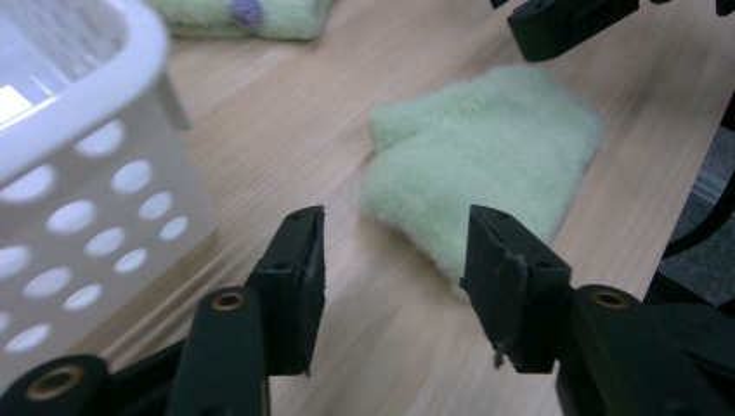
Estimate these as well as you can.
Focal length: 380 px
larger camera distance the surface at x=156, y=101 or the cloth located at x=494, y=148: cloth located at x=494, y=148
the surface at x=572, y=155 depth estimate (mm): 142
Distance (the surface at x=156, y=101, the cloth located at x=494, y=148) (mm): 104
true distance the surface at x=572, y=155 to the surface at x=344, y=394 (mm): 119
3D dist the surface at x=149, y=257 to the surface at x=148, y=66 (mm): 69
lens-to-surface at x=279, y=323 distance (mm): 70
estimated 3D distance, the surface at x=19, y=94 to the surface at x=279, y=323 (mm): 180
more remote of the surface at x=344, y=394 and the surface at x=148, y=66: surface at x=344, y=394
